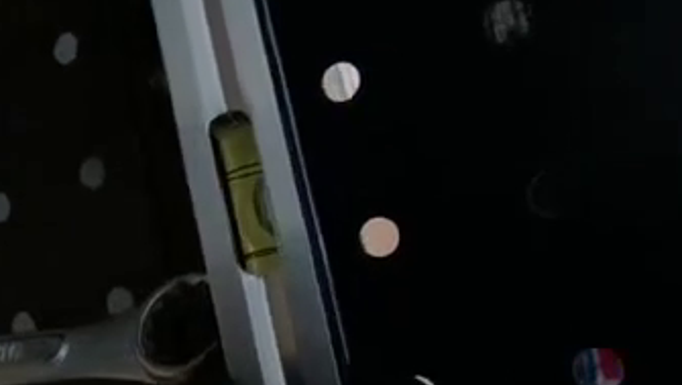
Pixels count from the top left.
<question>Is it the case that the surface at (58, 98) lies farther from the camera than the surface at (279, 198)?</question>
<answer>Yes</answer>
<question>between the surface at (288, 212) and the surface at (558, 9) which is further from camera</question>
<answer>The surface at (558, 9)</answer>
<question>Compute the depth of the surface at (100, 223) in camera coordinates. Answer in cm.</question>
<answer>14.9 centimeters</answer>
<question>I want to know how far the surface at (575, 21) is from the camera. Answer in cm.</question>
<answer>12.6 centimeters</answer>
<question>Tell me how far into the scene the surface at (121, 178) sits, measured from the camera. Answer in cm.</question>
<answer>14.9 centimeters</answer>
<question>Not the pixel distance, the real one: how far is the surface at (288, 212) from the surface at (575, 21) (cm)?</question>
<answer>6.1 centimeters</answer>
